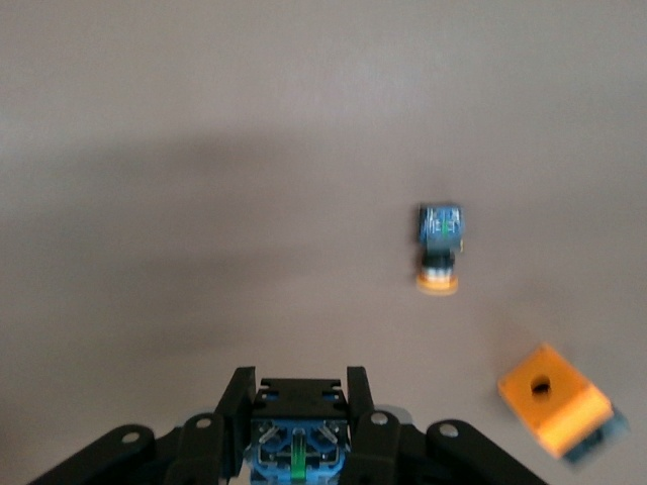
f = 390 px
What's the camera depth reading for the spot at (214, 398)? The depth of the spot at (214, 398) is 0.410 meters.
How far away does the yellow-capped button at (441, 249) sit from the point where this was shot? In this image, the depth of the yellow-capped button at (441, 249) is roughly 0.353 meters.
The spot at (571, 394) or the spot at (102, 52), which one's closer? From the camera's viewpoint, the closer of the spot at (102, 52) and the spot at (571, 394) is the spot at (102, 52).
